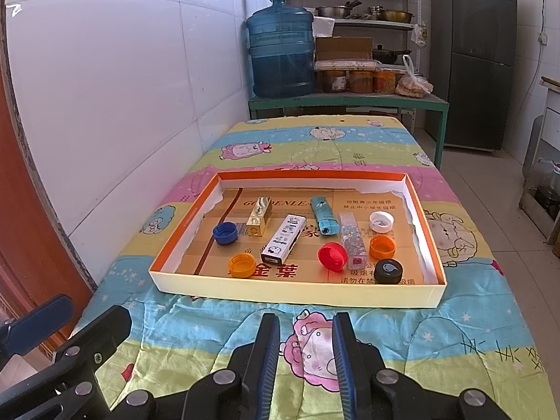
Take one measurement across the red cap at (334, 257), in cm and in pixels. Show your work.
True size ≈ 3.1 cm
Edges: (322, 245), (343, 266)
Apparent size = √((343 − 322)² + (266 − 245)²) = 30 px
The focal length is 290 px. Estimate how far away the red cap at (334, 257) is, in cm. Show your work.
Distance = focal length × true size ÷ apparent size = 290 × 3.1 ÷ 30 = 30.0 cm
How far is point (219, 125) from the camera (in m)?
0.744
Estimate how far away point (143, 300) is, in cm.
28.5
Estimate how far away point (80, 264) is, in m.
0.280
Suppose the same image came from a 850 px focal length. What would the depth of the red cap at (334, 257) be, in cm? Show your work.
Distance = focal length × true size ÷ apparent size = 850 × 3.1 ÷ 30 = 87.8 cm
